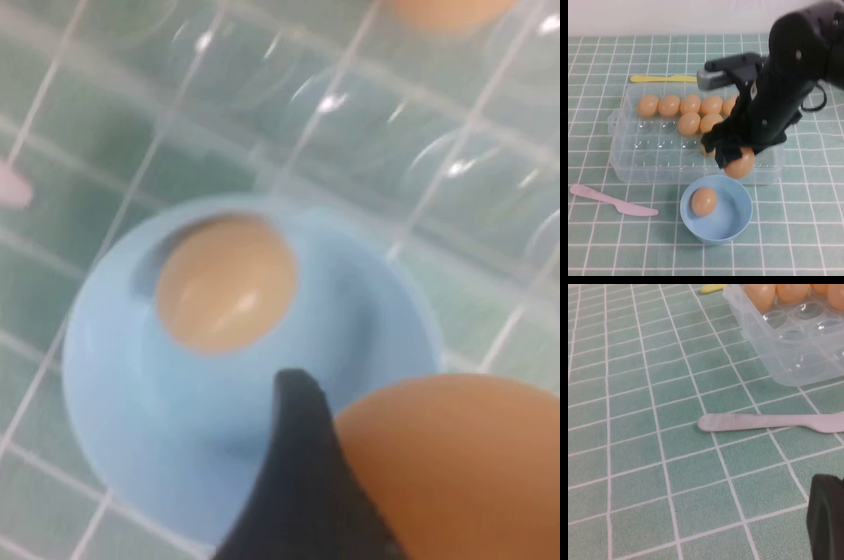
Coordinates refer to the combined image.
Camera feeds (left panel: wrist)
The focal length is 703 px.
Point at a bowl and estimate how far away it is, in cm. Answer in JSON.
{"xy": [128, 421], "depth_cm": 25.6}
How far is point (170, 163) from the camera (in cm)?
26.5
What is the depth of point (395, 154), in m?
0.252
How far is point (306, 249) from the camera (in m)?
0.252
